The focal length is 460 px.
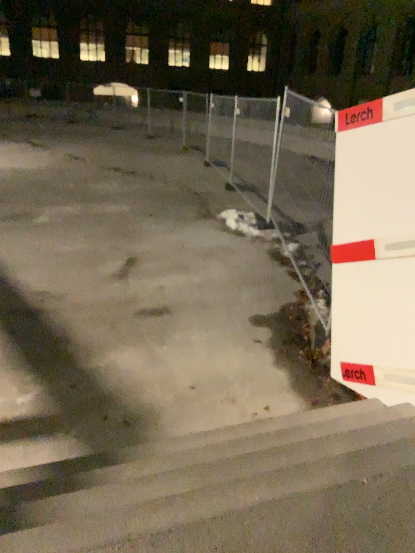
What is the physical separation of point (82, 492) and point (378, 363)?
7.26 feet

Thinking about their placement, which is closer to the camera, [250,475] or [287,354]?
[250,475]

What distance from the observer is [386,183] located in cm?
313

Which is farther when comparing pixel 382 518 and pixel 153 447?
pixel 153 447

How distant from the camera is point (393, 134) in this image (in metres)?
3.01

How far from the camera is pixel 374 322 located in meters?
3.37

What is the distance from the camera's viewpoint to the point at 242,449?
2.45 metres

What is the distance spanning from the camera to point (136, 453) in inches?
102

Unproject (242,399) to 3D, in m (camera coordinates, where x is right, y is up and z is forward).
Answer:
(0.27, -0.97, 3.49)

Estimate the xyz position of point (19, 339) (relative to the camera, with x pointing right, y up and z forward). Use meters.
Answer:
(-1.63, -0.60, 4.05)

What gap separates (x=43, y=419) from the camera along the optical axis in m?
3.20

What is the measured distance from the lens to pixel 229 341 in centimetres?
429

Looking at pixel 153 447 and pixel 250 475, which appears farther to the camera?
pixel 153 447

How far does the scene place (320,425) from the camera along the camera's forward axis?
262 centimetres

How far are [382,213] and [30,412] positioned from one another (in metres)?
2.82

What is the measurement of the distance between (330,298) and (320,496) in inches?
88.5

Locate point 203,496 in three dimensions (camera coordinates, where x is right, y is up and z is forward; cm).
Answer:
(-1, -91, 186)

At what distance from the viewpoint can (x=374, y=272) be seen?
3344mm

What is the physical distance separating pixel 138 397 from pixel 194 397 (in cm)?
42

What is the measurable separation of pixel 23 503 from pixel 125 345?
2105mm

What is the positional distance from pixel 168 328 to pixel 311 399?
154 centimetres

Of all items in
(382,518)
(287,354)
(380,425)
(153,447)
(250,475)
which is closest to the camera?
(382,518)

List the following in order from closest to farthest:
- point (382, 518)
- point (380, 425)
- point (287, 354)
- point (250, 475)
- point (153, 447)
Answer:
1. point (382, 518)
2. point (250, 475)
3. point (380, 425)
4. point (153, 447)
5. point (287, 354)
